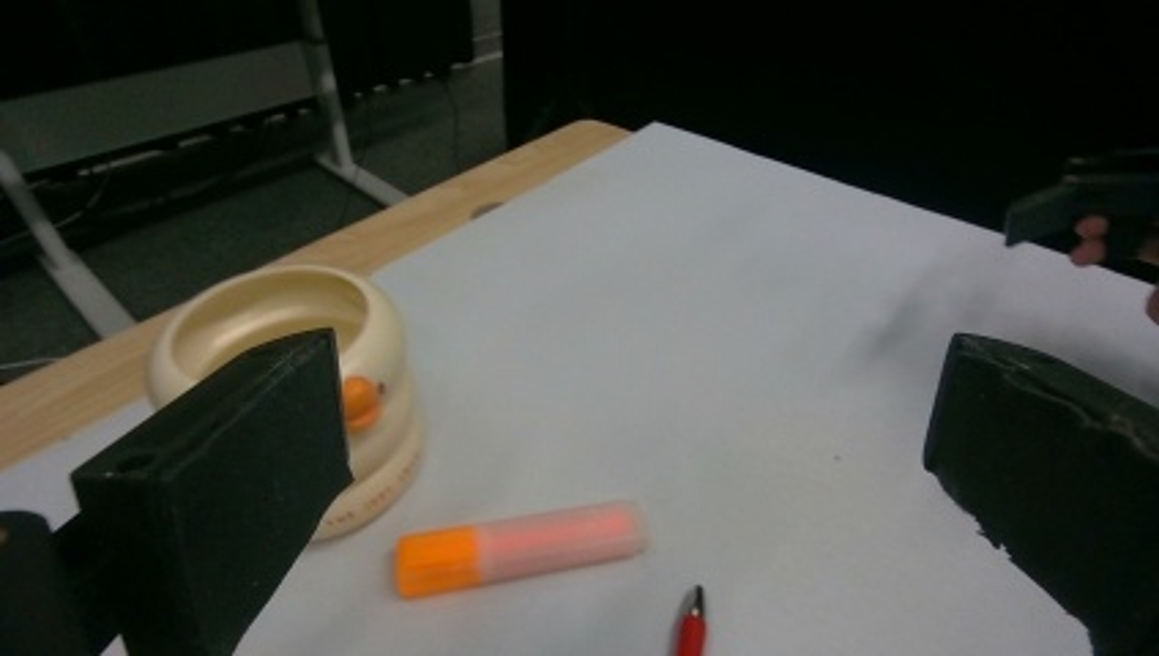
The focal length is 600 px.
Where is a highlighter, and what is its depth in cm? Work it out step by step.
Location: (501, 550)
Opposite edges: (395, 568), (643, 523)
Apparent size = √((643 - 395)² + (568 - 523)²) = 252 px
Real size ≈ 11.4 cm
Distance from the camera = focal length × real size / apparent size = 600 × 11.4 / 252 = 27.1 cm
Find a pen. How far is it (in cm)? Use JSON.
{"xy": [692, 627], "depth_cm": 25.0}
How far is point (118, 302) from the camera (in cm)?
134.3
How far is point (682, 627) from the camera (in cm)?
25.1
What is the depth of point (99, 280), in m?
1.395
